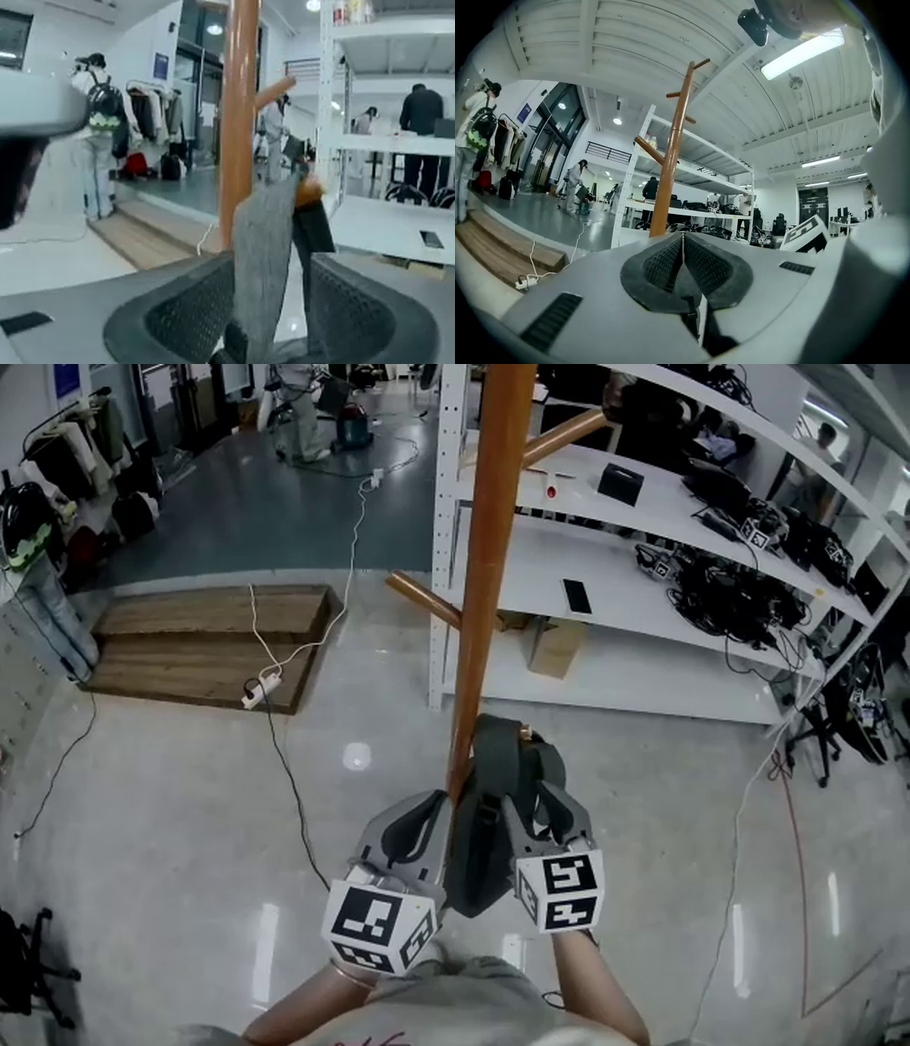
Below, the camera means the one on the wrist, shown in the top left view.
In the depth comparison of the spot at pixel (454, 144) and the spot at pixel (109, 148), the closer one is the spot at pixel (454, 144).
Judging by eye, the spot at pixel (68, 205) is 2.52 metres from the camera.
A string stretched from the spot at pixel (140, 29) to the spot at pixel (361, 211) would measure 3.79 metres.
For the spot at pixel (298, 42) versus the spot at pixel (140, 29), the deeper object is the spot at pixel (298, 42).
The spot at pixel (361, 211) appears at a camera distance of 0.97 metres.
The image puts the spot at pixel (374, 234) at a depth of 0.74 metres.
